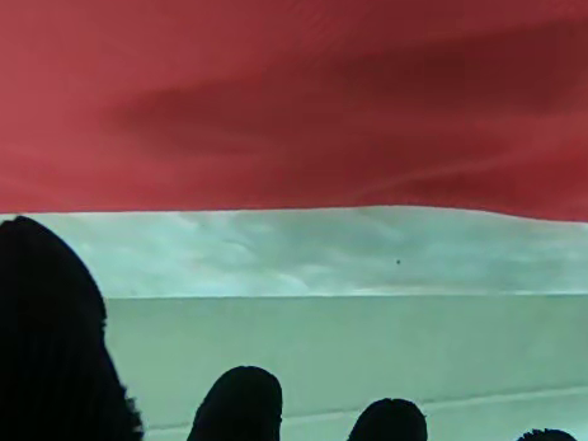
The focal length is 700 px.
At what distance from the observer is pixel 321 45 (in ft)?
0.47

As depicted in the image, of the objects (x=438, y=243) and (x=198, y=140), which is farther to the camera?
(x=438, y=243)

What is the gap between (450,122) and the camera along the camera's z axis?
0.16 meters

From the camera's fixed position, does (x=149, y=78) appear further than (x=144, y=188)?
No

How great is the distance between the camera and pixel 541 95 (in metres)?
0.15

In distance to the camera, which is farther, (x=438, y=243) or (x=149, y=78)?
(x=438, y=243)

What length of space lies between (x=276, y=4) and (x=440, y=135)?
51 mm

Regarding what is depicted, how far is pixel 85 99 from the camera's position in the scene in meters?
0.17

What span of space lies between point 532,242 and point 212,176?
95 millimetres

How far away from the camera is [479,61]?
5.56 inches

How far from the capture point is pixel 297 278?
0.25 meters

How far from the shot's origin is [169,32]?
145 millimetres

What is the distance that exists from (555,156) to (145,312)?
19.0 centimetres

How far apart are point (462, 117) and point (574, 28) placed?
3.2 centimetres

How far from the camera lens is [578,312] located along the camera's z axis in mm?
242

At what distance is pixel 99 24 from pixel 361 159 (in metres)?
0.07

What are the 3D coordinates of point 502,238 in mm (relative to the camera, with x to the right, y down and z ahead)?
(61, 6, 205)

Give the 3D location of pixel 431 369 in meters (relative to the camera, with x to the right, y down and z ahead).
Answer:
(0.050, 0.054, 0.250)

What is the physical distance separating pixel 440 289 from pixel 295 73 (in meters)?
0.12

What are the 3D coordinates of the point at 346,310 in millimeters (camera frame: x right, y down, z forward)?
(20, 35, 267)

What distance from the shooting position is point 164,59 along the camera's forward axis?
152 millimetres
